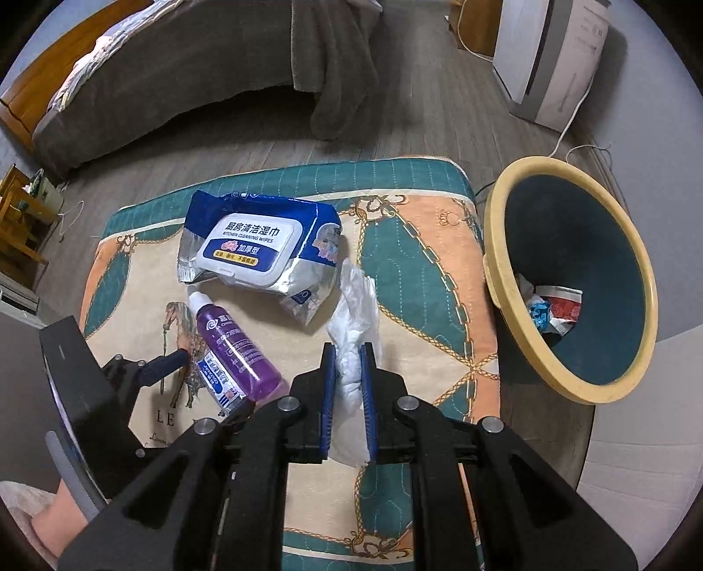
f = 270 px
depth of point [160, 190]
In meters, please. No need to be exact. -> 0.64
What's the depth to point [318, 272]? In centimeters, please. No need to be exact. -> 20
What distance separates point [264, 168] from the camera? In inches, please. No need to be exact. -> 24
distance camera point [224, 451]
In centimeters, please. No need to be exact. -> 6
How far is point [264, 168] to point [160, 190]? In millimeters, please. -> 366
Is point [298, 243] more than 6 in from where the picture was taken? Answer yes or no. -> yes
